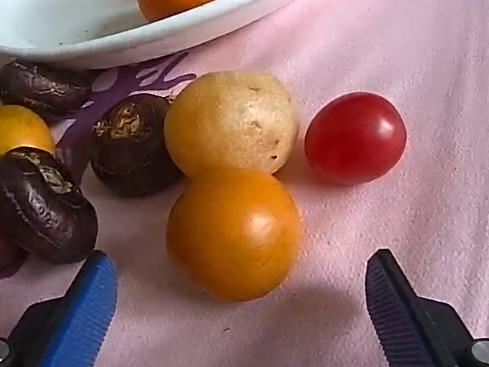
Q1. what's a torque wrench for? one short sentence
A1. It tightens bolts to a set torque.

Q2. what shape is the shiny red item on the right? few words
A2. smooth rounded oval

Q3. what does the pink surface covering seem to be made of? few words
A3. fabric, like a tablecloth

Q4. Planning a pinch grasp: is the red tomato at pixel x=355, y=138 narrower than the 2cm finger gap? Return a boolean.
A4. False

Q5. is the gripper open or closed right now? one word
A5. open

